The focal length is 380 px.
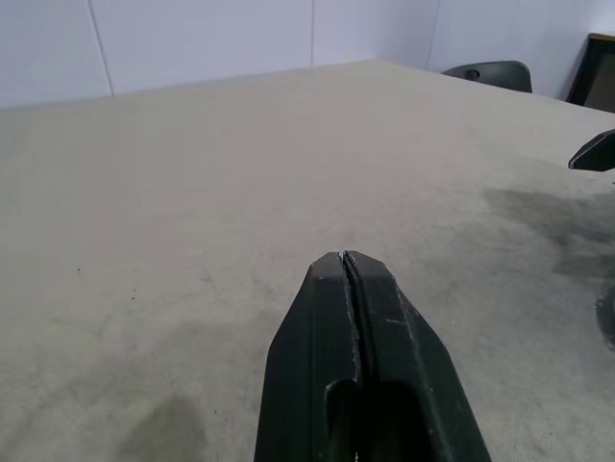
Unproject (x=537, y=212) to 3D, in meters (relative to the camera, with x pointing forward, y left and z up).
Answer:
(0.310, -0.191, 0.019)

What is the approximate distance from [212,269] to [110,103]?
461mm

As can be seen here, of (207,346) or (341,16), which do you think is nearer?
(207,346)

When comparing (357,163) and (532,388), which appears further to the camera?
(357,163)

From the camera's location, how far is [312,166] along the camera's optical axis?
37.6cm

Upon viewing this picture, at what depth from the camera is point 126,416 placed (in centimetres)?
15.8

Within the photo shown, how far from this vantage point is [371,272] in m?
0.080

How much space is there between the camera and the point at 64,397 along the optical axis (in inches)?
6.50

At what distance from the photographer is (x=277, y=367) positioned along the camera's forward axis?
0.064 metres

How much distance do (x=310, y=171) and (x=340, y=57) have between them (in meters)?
0.569

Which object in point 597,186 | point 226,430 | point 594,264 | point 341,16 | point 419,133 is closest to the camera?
point 226,430

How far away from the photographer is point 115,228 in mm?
283

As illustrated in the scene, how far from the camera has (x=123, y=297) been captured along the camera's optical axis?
0.719 ft

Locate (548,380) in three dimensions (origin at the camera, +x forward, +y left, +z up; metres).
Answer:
(0.175, -0.114, -0.069)

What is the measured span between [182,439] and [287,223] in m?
0.169

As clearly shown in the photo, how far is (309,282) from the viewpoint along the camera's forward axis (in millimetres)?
80

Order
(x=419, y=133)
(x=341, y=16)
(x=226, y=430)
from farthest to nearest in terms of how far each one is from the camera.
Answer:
(x=341, y=16) > (x=419, y=133) > (x=226, y=430)

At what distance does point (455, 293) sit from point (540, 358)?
2.17 inches

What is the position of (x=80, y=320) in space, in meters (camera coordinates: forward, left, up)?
(0.204, 0.128, -0.047)

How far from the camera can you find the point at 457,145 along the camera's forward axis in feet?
1.424

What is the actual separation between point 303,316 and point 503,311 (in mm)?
183

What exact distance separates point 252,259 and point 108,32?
506 millimetres

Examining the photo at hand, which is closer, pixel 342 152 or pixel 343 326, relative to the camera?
pixel 343 326
